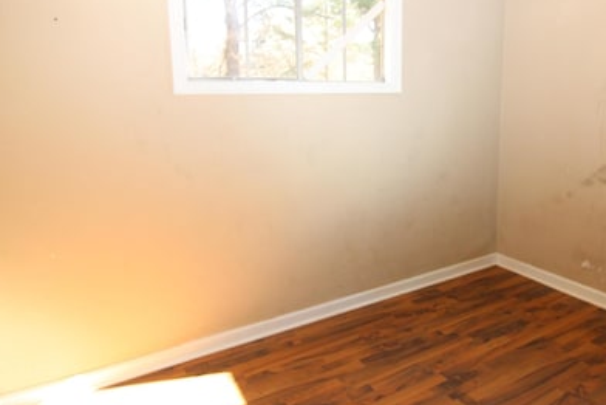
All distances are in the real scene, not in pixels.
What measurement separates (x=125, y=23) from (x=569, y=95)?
2.65 m

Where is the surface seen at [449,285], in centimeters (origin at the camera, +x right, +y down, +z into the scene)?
(109, 61, 322)

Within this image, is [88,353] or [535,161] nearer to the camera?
[88,353]

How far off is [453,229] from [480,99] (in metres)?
1.00

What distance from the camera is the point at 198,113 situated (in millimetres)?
2349

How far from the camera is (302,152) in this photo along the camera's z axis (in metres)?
2.63

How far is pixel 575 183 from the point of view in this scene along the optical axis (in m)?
2.80

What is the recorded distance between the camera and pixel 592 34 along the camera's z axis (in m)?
2.52

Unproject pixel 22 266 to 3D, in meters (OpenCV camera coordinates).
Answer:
(-1.20, 0.27, 2.19)

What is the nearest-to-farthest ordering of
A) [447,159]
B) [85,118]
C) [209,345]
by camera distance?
[85,118]
[209,345]
[447,159]

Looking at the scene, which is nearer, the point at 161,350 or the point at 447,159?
the point at 161,350

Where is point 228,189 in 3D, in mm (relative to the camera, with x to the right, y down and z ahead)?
(-382, -78, 2490)

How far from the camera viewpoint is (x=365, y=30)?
8.97ft

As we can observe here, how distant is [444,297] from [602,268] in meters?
1.06

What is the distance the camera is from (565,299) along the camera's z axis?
9.46 feet

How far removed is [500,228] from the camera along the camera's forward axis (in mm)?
3450

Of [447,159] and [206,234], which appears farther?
[447,159]

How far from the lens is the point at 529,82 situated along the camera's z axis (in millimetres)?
2993

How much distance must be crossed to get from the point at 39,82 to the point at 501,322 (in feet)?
8.92

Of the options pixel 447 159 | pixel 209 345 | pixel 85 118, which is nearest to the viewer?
pixel 85 118

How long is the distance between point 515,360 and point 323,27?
216 cm

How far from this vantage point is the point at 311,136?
2.63 metres

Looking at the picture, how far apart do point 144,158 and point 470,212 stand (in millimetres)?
2310
